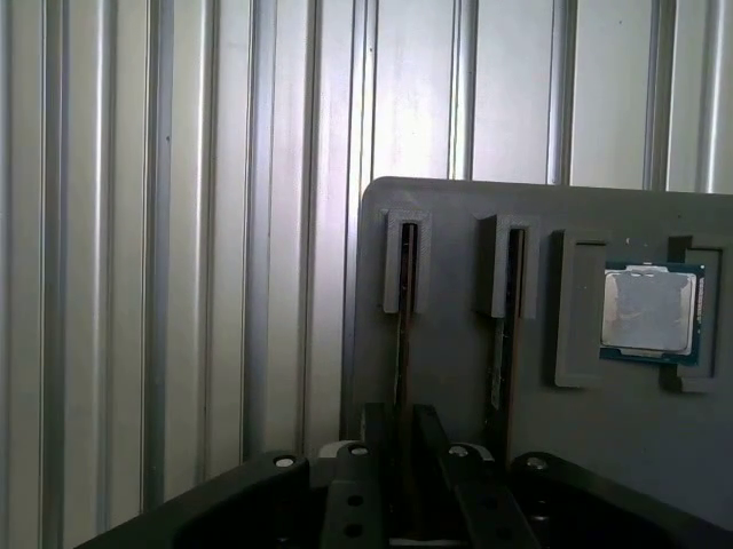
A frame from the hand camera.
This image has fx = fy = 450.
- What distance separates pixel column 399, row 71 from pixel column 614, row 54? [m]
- About 0.085 metres.
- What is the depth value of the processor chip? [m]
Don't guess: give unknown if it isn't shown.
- About 0.164 metres.
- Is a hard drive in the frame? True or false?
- False.
